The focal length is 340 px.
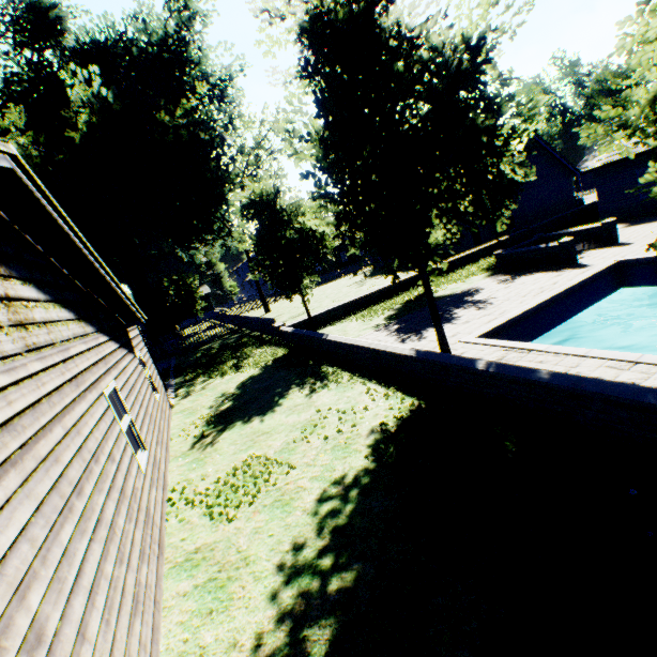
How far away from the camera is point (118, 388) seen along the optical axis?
6.59m

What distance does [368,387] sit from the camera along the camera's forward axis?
8.69 metres

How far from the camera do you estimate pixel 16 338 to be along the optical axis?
11.7ft

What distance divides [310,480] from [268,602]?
2.04 m

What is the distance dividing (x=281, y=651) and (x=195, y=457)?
5603mm

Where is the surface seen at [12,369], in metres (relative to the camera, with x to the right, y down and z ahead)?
(-2.97, 0.38, 3.25)

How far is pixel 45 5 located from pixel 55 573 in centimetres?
4628

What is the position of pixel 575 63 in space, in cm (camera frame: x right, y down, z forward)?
(5523, -5932, 7548)

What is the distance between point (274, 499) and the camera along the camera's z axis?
574cm

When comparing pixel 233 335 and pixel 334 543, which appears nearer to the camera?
pixel 334 543

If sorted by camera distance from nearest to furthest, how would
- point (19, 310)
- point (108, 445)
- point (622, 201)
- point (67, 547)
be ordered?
point (67, 547)
point (19, 310)
point (108, 445)
point (622, 201)

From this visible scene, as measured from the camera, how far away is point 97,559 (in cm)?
335

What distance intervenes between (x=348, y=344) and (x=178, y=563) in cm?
701

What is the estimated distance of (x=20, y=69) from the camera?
36.0m

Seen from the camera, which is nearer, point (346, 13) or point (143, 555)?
point (143, 555)

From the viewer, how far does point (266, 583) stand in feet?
13.8

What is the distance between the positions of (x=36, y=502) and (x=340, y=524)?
135 inches

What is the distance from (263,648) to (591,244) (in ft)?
63.1

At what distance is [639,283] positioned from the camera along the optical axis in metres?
12.0

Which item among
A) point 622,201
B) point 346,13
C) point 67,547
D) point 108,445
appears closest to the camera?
point 67,547

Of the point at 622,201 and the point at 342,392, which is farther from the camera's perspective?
the point at 622,201

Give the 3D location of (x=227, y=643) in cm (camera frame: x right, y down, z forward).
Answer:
(-107, 333, 366)

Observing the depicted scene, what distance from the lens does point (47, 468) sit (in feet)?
10.3
